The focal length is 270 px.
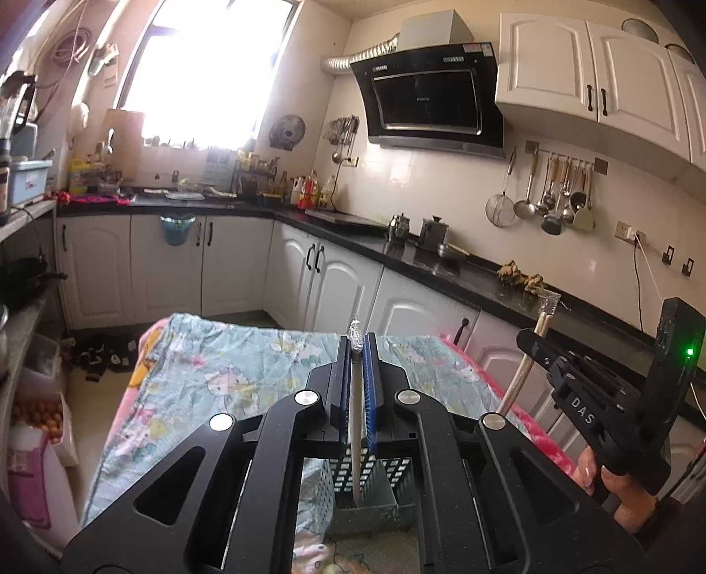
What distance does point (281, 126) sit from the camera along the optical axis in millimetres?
1783

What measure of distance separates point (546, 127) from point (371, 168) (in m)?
1.15

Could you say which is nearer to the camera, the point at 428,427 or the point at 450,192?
the point at 428,427

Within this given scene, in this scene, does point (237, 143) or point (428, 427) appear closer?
point (428, 427)

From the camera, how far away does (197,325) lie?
531 mm

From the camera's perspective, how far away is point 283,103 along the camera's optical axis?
1.73 meters

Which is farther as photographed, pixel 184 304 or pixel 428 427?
pixel 184 304

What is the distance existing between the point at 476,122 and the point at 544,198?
481mm

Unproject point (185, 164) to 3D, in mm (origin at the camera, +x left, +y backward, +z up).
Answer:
(1115, -1445, 781)

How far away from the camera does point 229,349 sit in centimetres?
51.1

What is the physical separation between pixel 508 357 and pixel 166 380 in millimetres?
836

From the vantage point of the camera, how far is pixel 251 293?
1.58m

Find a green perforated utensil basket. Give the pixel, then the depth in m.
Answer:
(375, 507), 0.182 m

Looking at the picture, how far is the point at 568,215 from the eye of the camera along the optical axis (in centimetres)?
87.7

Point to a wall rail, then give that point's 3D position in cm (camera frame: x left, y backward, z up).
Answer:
(564, 156), at (-98.1, -87.3, 57.7)

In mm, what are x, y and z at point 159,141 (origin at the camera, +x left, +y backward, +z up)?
(1268, -1270, 914)

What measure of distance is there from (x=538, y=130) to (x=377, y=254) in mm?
974

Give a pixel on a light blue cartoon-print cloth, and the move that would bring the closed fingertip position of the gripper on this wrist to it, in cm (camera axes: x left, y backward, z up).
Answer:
[220, 361], offset (25.3, -33.4, -12.0)

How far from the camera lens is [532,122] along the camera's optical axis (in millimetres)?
846

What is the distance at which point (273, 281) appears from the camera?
1.57 m
